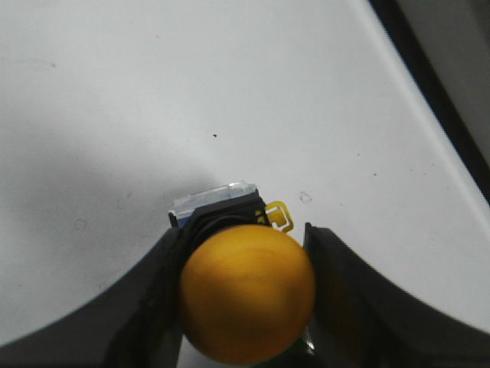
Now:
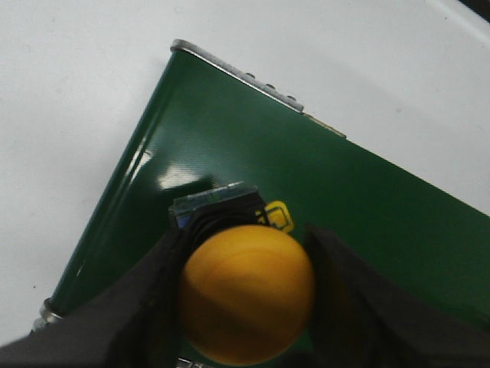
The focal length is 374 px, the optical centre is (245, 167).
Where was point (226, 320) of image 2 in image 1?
moved
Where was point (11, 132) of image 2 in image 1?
out of view
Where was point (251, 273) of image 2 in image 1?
moved
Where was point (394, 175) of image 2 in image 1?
out of view
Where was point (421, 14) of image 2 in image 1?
[479, 264]
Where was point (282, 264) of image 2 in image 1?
moved
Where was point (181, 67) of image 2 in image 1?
out of view
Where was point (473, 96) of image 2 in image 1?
out of view
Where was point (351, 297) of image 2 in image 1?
on the gripper
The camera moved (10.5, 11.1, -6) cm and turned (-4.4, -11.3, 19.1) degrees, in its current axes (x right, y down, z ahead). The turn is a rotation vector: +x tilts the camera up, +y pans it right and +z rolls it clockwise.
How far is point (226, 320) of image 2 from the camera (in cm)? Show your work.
Same point in image 1: it moved, so can't triangulate
Depth ≈ 9.9 cm
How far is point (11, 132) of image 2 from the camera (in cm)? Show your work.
Same point in image 1: out of view, so can't triangulate
Depth ≈ 24.7 cm
